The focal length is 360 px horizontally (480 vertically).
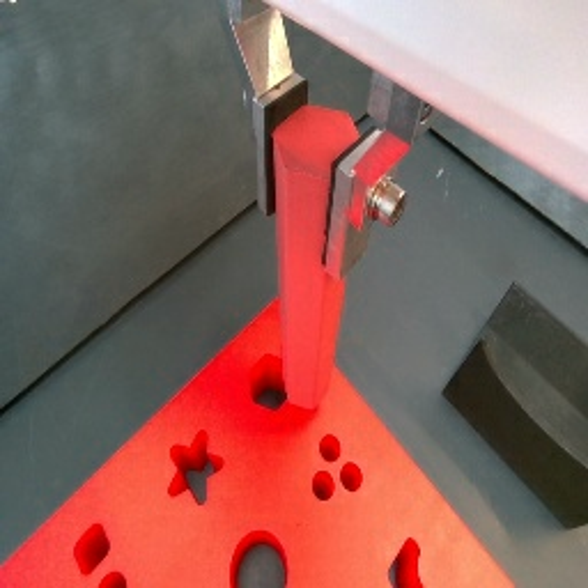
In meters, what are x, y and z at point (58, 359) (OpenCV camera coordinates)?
(-0.203, 0.042, 0.317)

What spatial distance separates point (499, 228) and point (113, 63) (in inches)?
16.73

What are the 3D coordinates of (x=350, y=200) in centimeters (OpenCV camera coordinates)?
(2.0, -2.3, 11.3)

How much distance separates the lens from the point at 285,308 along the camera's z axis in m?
0.174

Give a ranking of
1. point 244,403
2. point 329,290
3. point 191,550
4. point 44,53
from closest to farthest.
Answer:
point 329,290
point 191,550
point 244,403
point 44,53

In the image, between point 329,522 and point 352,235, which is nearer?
point 352,235

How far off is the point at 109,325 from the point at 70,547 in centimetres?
16.2

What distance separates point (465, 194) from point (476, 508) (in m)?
0.277

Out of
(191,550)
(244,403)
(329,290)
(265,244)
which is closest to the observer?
(329,290)

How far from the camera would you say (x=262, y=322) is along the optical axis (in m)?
0.291

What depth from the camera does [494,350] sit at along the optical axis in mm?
336

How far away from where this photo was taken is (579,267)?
393 millimetres

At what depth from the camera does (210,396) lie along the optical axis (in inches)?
10.36

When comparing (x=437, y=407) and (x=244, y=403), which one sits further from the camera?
(x=437, y=407)

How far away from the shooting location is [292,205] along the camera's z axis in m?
0.128

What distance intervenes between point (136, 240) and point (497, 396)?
32.9cm

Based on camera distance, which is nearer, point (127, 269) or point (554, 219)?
point (127, 269)

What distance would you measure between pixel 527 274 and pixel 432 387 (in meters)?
0.162

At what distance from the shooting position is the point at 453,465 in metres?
0.297

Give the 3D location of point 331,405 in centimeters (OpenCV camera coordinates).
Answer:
(3.3, 6.0, 26.3)

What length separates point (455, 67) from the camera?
0.068 m

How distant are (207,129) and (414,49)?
1.096 ft

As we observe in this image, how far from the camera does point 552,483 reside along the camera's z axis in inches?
10.60
